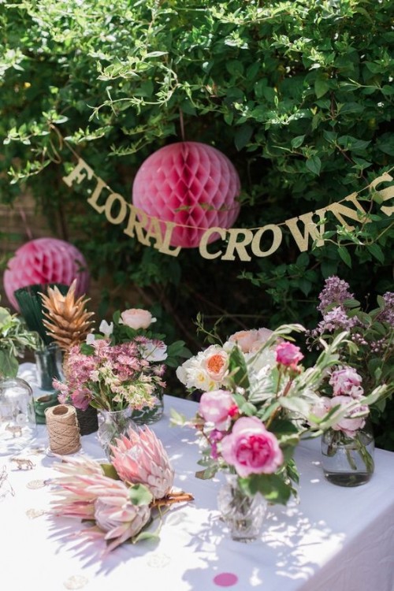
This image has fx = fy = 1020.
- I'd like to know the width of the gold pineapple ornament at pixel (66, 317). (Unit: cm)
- 11.3 centimeters.
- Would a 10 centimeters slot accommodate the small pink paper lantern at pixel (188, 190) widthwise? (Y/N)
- N.
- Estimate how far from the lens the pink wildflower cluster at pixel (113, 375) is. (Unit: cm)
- 192.6 centimeters.
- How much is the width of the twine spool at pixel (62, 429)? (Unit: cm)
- 6.0 centimeters.
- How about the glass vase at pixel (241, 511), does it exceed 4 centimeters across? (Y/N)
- Y.
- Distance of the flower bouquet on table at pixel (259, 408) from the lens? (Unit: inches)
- 66.6 inches.
